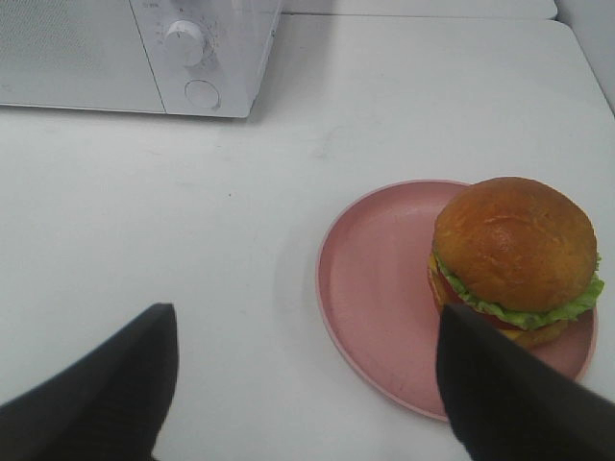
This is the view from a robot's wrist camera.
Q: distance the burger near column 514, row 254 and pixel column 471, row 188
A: Roughly 62 mm
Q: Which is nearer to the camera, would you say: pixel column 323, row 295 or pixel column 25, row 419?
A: Pixel column 25, row 419
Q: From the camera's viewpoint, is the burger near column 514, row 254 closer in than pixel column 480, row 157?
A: Yep
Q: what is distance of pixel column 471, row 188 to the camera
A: Roughly 354 mm
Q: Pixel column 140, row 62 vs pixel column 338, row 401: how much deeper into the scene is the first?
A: Roughly 134 mm
